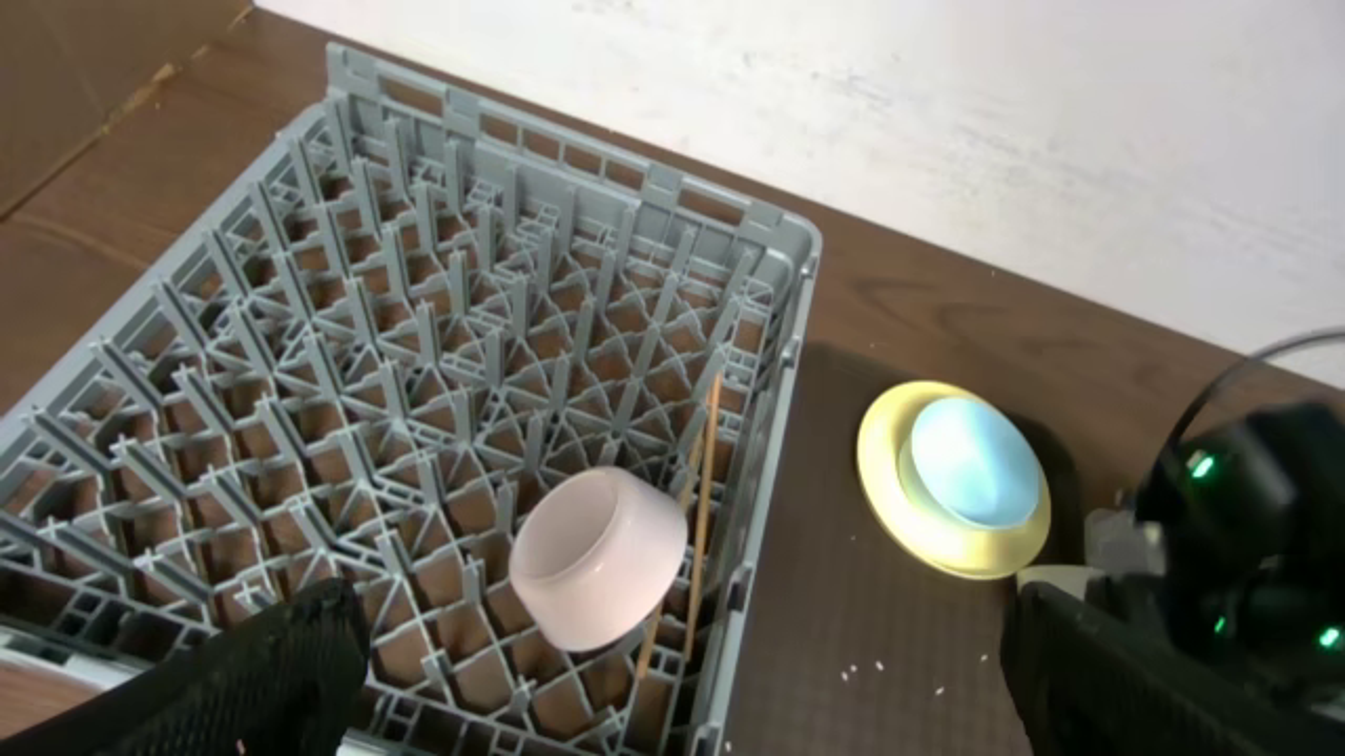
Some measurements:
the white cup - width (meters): 0.107
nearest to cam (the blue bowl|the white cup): white cup
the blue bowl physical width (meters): 0.120
